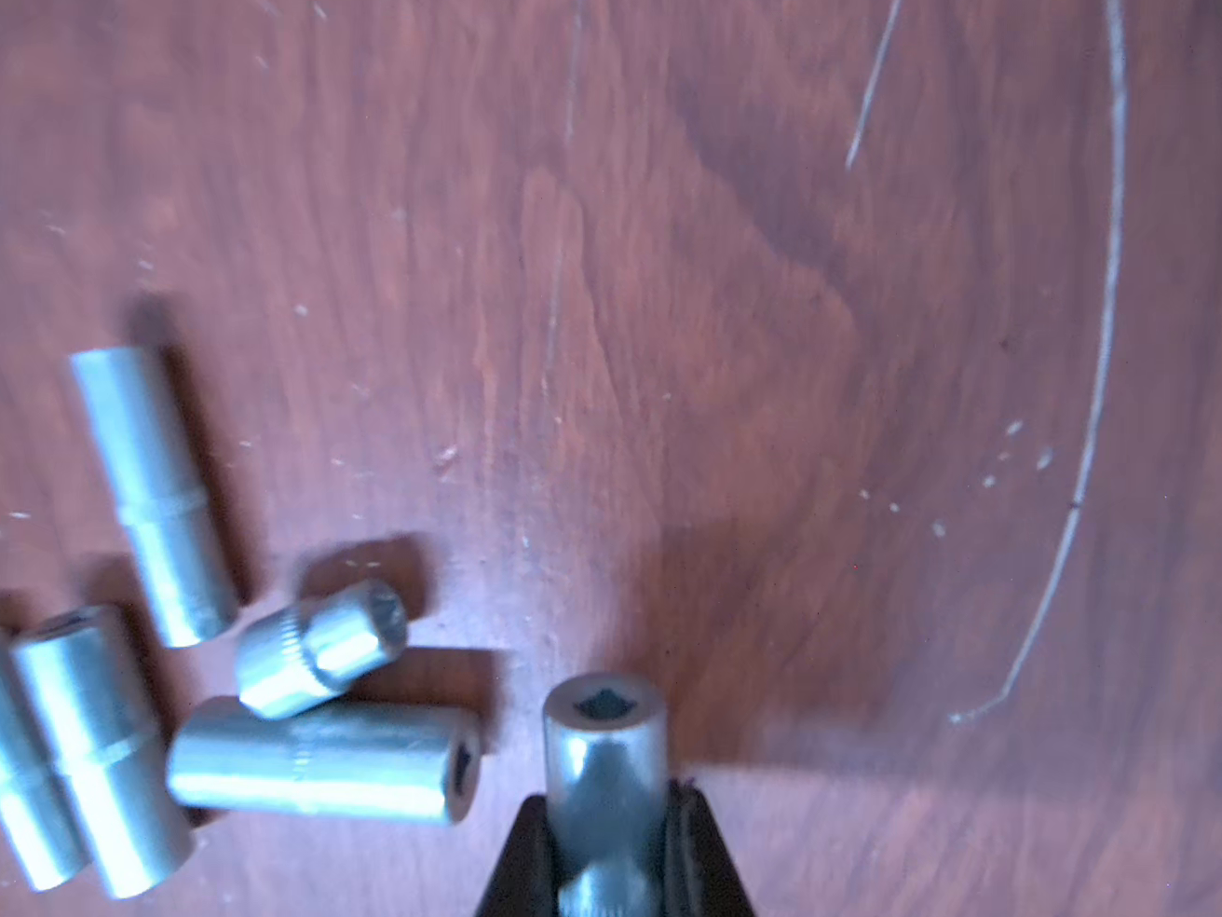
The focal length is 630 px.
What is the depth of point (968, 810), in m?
0.099
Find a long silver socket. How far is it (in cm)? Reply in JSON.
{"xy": [137, 425], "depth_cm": 9.4}
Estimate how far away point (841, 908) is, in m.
0.107
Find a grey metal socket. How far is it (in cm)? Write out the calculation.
Position in the image: (335, 638)
Edges: (298, 602), (340, 693)
Size in pixels = √((340 − 298)² + (693 − 602)²) = 100 px
True size ≈ 1.5 cm
Distance = focal length × true size ÷ size in pixels = 630 × 1.5 ÷ 100 = 9.4 cm
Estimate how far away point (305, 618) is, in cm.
9.6
